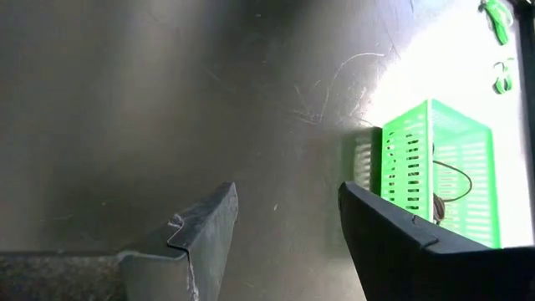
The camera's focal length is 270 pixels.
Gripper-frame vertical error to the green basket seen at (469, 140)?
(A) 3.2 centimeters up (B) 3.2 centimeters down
B
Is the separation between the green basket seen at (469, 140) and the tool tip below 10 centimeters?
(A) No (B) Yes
A
